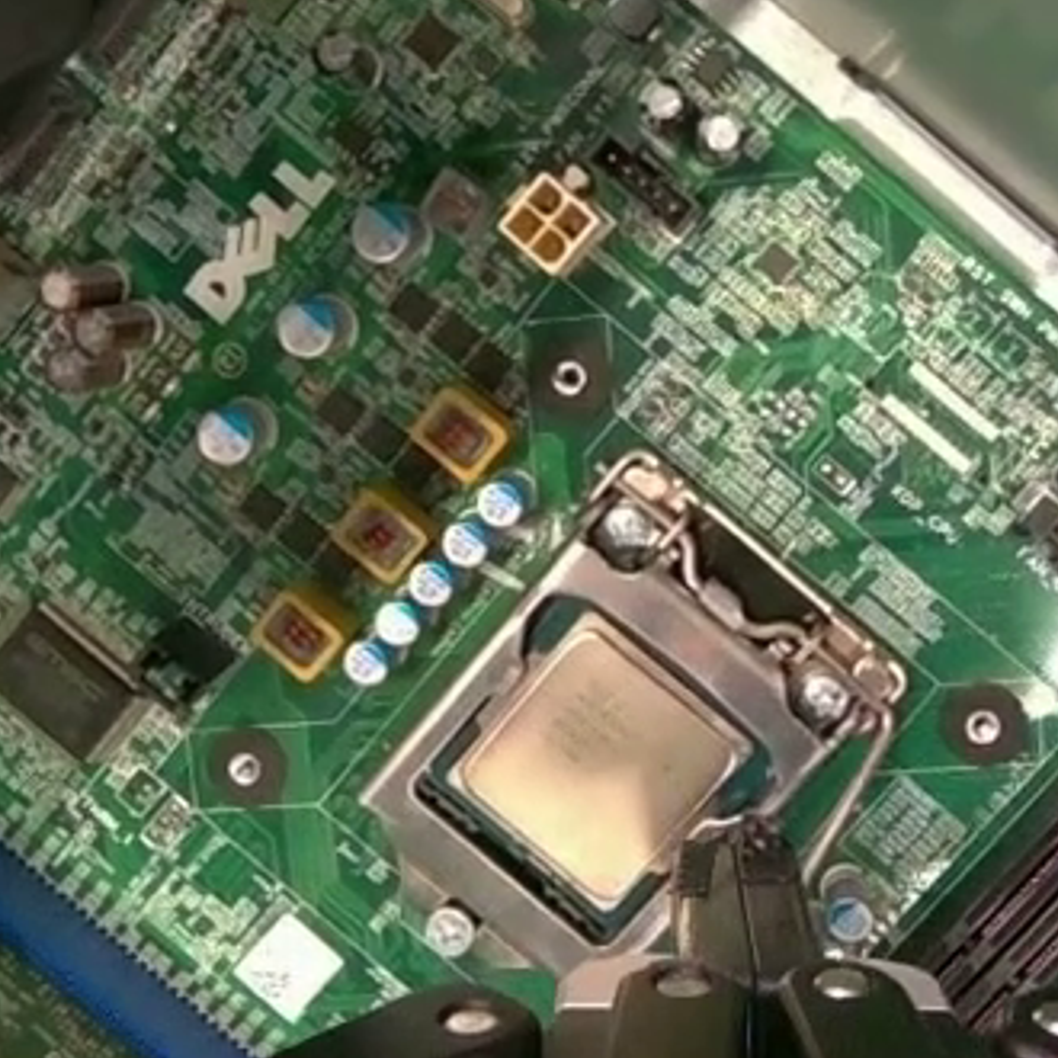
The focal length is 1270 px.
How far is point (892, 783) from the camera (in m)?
0.179
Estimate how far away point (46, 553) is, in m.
0.185
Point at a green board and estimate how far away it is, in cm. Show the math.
Position in the image: (809, 341)
Edge pixels: (139, 951), (824, 119)
Span in the image = √((824 − 139)² + (951 − 119)²) = 1078 px
Real span ≈ 15.8 cm
Distance from the camera = focal length × real span / span in the image = 1270 × 15.8 / 1078 = 18.6 cm
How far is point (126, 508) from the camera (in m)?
0.184
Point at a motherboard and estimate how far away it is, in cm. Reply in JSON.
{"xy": [498, 469], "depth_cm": 17.7}
